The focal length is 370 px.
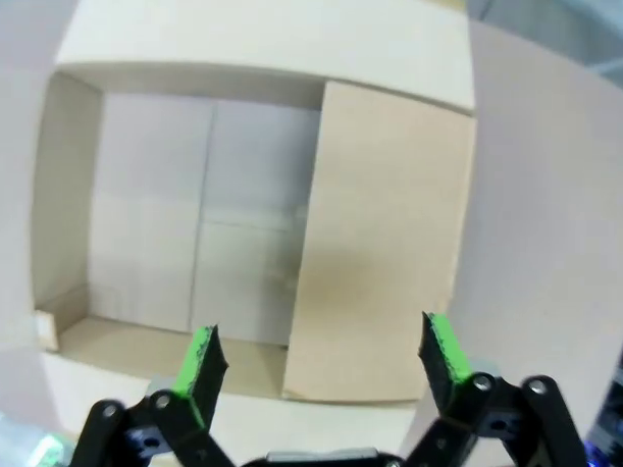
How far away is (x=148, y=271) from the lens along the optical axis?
1.187 feet

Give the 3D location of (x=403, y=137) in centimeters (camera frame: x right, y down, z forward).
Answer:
(6.7, -7.1, 26.0)

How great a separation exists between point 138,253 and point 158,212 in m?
0.049

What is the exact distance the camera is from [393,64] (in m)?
0.258

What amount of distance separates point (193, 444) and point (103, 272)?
0.342 m

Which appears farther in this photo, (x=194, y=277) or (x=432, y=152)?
(x=194, y=277)

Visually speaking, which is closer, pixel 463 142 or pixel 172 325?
pixel 463 142

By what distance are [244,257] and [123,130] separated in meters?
0.185

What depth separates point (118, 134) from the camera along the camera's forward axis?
34.2 centimetres

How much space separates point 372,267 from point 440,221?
2.53 inches

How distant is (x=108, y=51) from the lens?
0.238 meters

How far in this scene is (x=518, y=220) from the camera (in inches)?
15.38

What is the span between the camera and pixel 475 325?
403mm

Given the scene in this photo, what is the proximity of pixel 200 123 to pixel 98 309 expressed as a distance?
232 mm

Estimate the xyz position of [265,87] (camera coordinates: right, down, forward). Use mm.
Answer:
(-37, -121, 288)

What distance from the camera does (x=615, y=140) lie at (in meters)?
0.389

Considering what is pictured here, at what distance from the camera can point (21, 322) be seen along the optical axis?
261 mm

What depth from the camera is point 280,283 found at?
0.373m

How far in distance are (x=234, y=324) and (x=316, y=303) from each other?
0.473 feet

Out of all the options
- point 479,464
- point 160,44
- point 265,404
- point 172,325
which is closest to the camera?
point 160,44

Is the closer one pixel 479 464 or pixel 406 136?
pixel 406 136

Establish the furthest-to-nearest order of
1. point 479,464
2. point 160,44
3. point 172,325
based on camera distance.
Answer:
point 479,464 → point 172,325 → point 160,44

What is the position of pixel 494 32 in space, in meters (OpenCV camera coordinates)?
(0.218, -0.243, 0.361)
